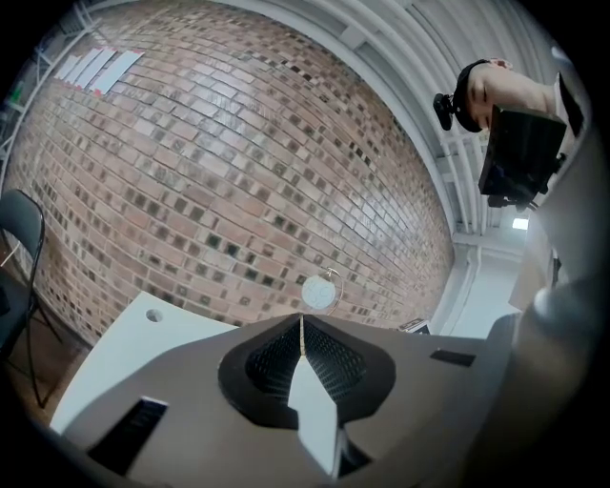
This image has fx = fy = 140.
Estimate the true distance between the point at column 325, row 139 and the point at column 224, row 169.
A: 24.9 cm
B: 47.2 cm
B: 47.2 cm
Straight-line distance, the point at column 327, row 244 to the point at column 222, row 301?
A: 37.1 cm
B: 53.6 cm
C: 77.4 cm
B: 53.6 cm
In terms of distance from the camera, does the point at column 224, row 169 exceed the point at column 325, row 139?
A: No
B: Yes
A: No
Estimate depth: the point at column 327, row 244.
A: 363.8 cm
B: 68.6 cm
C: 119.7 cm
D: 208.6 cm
B: 68.6 cm
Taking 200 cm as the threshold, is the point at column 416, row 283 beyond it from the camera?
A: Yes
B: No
B: No
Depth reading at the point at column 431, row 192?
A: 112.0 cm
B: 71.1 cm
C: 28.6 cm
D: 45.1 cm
A: 112.0 cm
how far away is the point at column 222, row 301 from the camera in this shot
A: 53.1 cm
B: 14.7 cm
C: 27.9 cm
A: 53.1 cm
